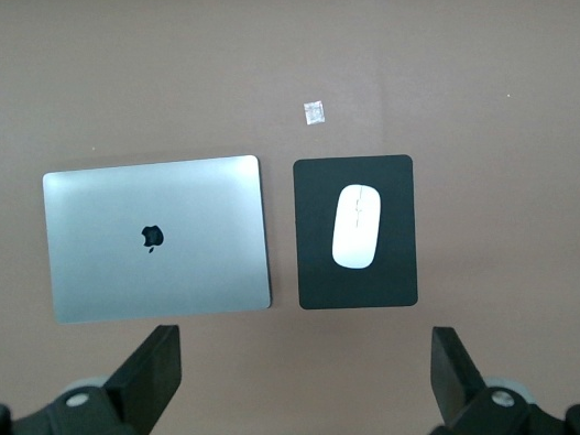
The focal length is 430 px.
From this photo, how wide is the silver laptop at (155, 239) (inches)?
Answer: approx. 8.2 in
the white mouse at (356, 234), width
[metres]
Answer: approx. 0.059 m
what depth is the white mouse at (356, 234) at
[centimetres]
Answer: approx. 56.6 cm
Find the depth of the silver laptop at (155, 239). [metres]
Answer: approx. 0.580 m
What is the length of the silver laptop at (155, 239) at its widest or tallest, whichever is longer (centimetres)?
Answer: approx. 30.5 cm
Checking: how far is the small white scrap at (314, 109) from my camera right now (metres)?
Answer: approx. 0.585 m
